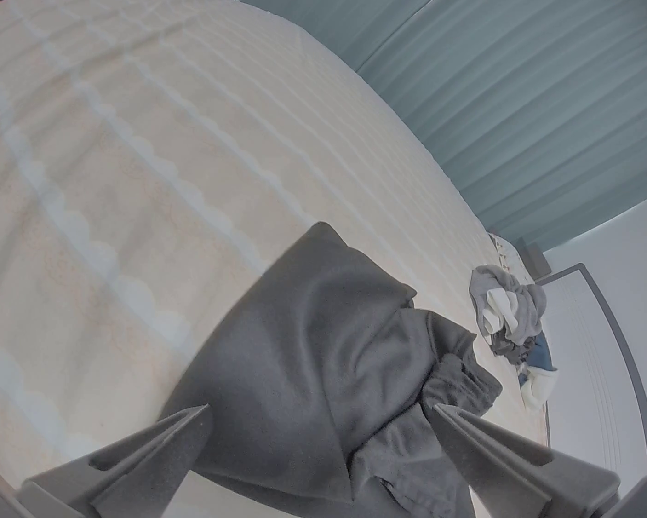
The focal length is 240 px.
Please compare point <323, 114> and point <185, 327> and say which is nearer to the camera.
point <185, 327>

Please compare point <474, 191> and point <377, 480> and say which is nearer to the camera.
point <377, 480>

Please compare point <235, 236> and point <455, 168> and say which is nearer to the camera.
point <235, 236>

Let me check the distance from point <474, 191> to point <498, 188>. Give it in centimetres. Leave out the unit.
16

